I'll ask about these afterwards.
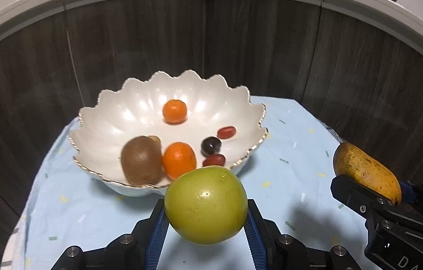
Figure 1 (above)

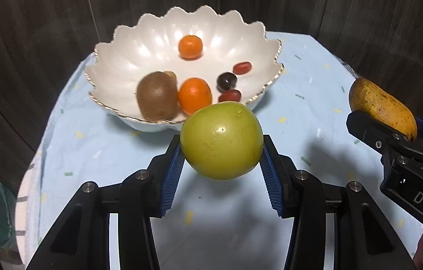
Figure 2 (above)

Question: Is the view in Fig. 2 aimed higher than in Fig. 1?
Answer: No

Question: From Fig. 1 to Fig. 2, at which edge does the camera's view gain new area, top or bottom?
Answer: Bottom

